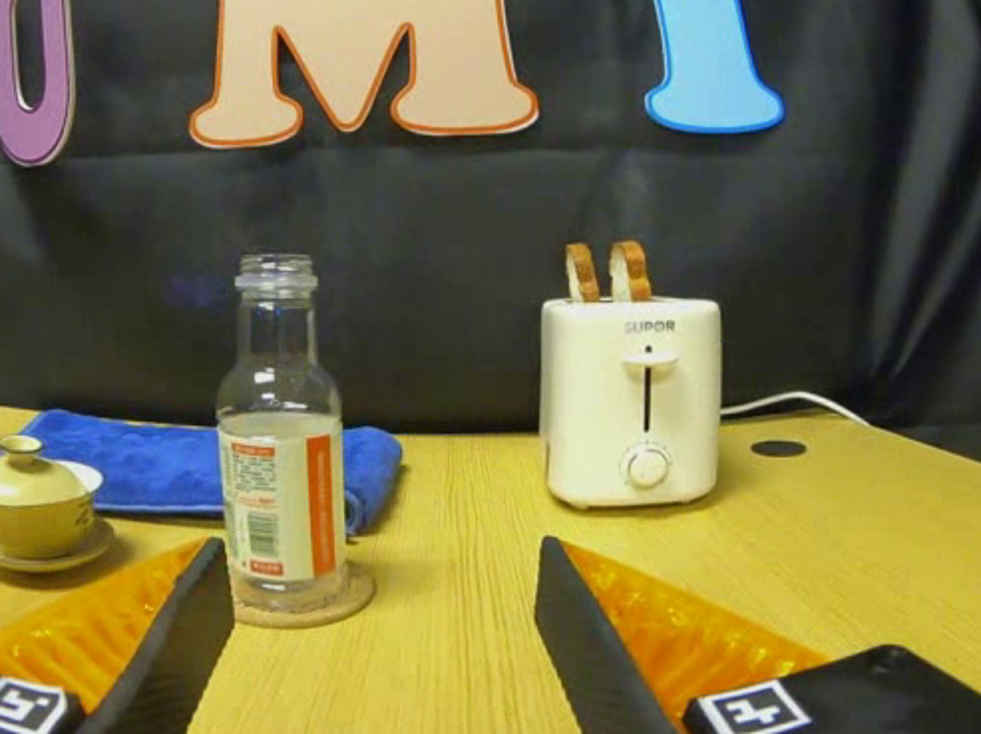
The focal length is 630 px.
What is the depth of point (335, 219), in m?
0.672
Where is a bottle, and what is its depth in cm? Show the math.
Location: (281, 440)
Opposite edges: (220, 437), (339, 430)
Size in the image = √((339 − 220)² + (437 − 430)²) = 119 px
Physical size ≈ 5.9 cm
Depth = focal length × physical size ÷ size in the image = 630 × 5.9 ÷ 119 = 31.2 cm
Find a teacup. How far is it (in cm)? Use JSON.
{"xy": [32, 502], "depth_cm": 29.3}
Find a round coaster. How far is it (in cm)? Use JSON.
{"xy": [349, 599], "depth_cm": 31.4}
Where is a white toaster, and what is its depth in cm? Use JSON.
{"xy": [631, 398], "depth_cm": 42.3}
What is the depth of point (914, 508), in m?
0.336
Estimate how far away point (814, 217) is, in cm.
61.6
